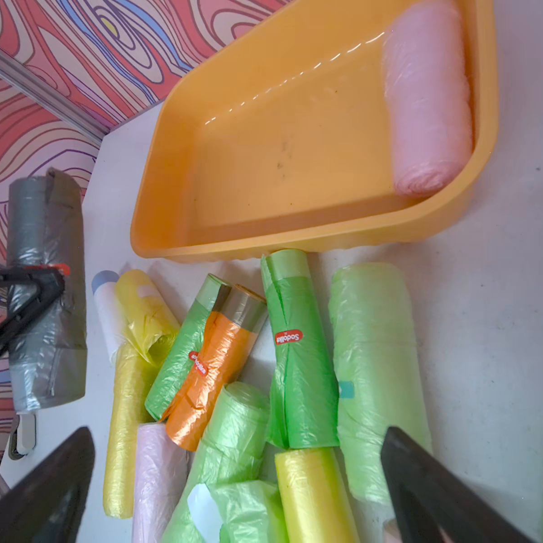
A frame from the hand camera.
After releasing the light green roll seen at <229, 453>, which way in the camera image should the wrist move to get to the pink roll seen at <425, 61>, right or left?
Right
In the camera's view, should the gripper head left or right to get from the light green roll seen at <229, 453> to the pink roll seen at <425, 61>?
Right
